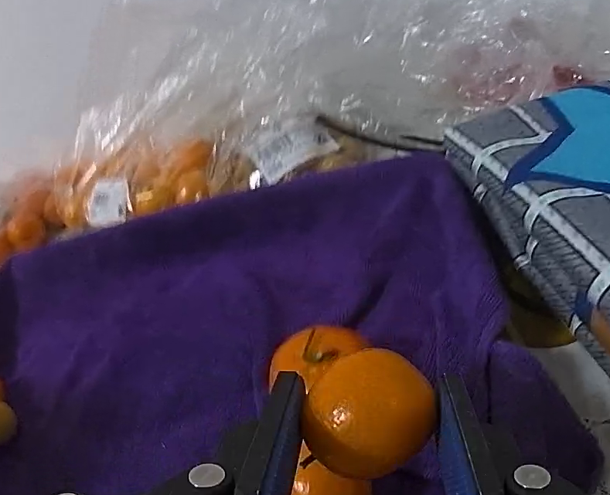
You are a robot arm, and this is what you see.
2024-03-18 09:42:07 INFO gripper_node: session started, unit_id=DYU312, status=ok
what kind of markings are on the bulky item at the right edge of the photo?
grey with white lines and blue patches

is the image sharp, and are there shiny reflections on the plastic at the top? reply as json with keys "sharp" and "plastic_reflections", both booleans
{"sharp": false, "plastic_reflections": true}

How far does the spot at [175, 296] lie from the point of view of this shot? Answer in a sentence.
That's 27.3 centimeters.

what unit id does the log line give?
DYU312

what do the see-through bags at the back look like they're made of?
they look like they're made of thin clear plastic.

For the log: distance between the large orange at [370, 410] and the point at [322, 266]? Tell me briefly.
~14.9 centimeters

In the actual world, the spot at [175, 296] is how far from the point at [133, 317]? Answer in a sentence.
That's roughly 3.0 centimeters.

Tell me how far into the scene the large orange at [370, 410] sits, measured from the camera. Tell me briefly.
Around 10.0 centimeters.

